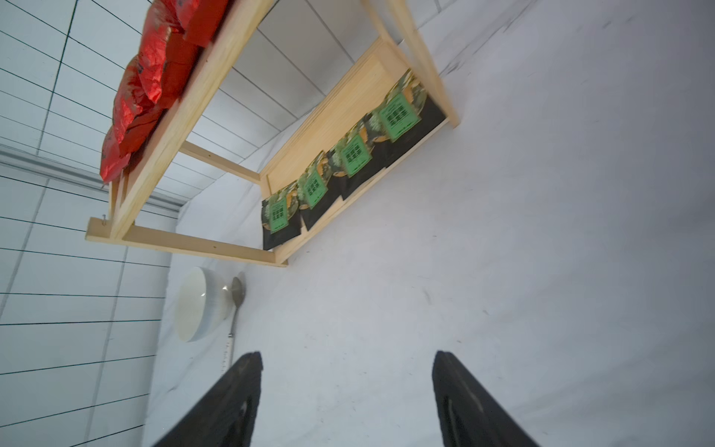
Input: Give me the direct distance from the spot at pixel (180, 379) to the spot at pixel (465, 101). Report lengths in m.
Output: Around 0.706 meters.
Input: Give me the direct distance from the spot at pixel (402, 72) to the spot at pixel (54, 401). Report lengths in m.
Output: Around 0.866 meters.
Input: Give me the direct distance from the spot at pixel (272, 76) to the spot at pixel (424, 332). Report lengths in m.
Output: Around 0.428 meters.
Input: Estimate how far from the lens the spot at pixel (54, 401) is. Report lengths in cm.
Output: Around 50.9 centimeters.
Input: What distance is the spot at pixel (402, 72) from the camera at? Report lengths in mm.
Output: Around 310 millimeters.
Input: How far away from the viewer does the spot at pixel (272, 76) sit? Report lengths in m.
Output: Around 0.423 meters.
